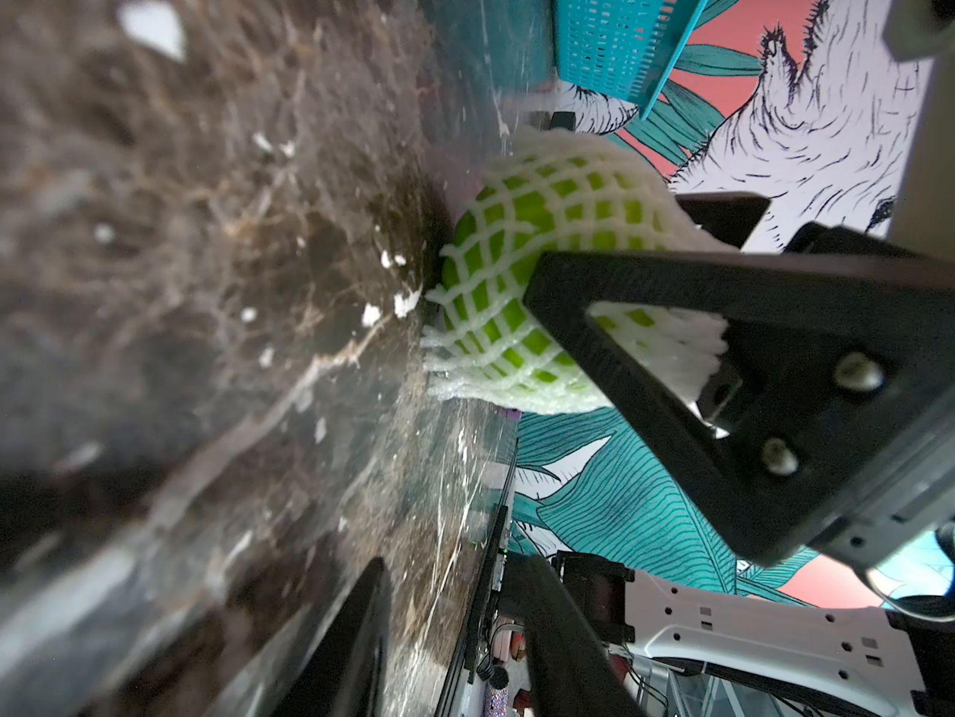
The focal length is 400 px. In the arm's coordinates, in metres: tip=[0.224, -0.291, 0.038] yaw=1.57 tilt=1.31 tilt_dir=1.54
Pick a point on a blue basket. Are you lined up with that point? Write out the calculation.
Blue basket: at (621, 40)
Where the gripper would land if lowered vertically: (354, 549)
Offset right in the image ~ 0.384 m
Offset up in the image ~ 0.142 m
Image right, in the arm's axes = (cos(yaw), sin(yaw)) = (cos(1.57), sin(1.57)) = (0.001, 1.000)
Image up, in the arm's axes = (-sin(yaw), cos(yaw)) = (-1.000, 0.001)
Move = offset right * image right + offset up * image up = 0.384 * (0.001, 1.000) + 0.142 * (-1.000, 0.001) = (-0.142, 0.384) m
New position = tip + move = (0.224, -0.291) + (-0.142, 0.384) = (0.082, 0.093) m
Length of the move = sqrt((-0.142)**2 + 0.384**2) = 0.409 m
Lined up (within 0.02 m)? 0.409 >= 0.02, so no
